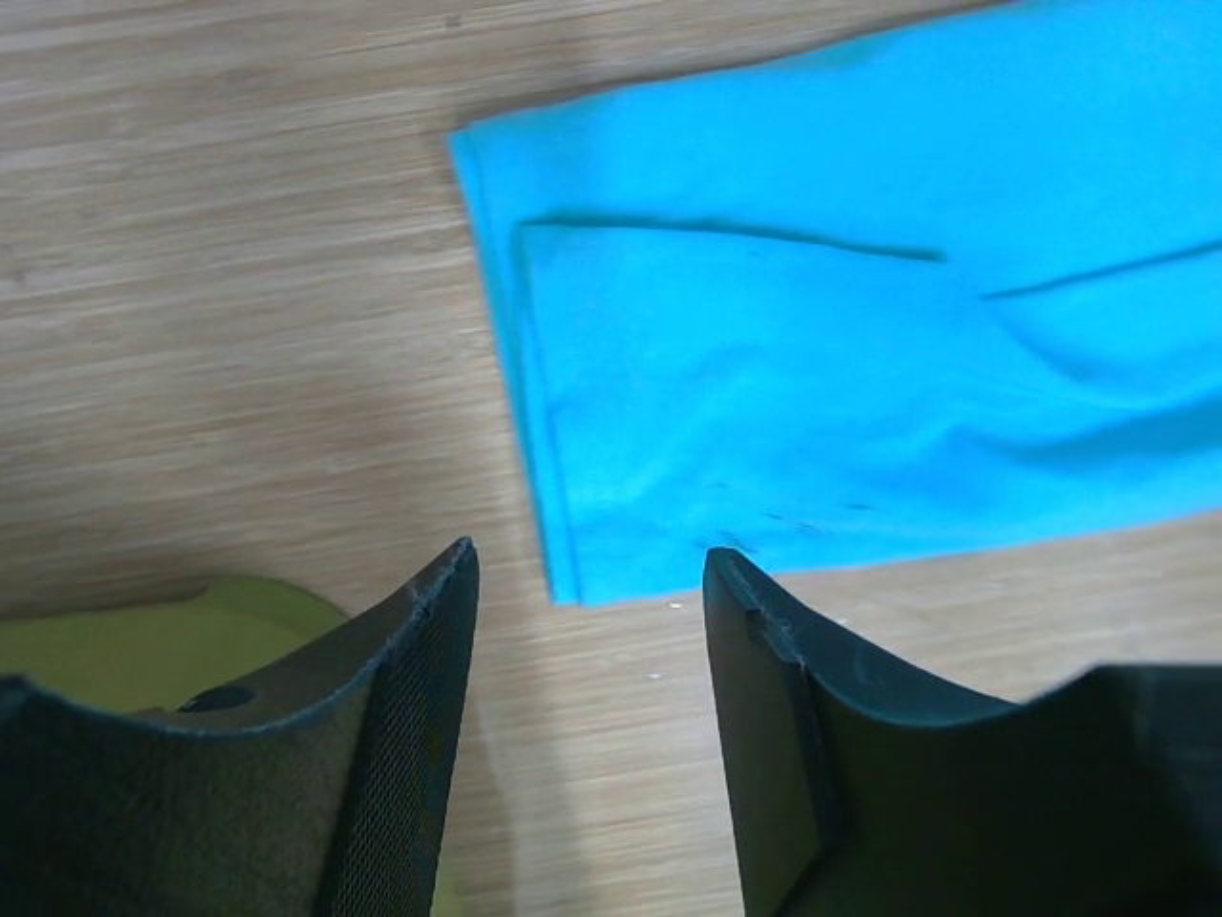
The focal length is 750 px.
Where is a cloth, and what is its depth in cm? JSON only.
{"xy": [867, 300], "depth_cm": 24.5}
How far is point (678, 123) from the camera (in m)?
0.215
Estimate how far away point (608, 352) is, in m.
0.244
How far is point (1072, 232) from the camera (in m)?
0.241
